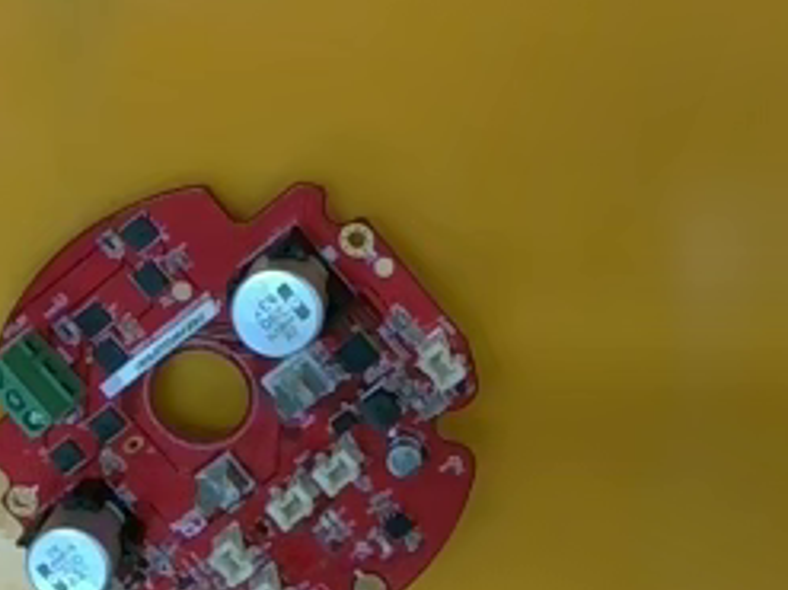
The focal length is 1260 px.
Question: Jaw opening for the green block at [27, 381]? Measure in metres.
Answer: 0.014 metres

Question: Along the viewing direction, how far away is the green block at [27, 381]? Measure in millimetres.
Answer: 233 millimetres

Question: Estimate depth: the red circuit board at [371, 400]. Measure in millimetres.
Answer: 231 millimetres

